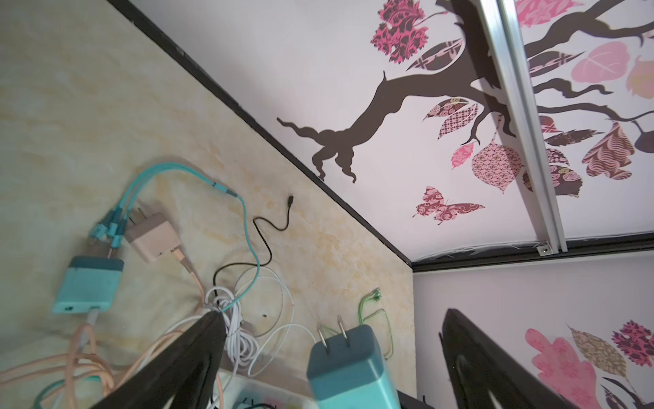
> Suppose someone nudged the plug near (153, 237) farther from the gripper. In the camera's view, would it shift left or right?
left
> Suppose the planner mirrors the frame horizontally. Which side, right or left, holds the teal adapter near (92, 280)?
right
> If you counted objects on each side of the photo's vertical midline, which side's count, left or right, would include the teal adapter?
left
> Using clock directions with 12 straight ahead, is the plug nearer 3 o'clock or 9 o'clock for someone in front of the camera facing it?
3 o'clock
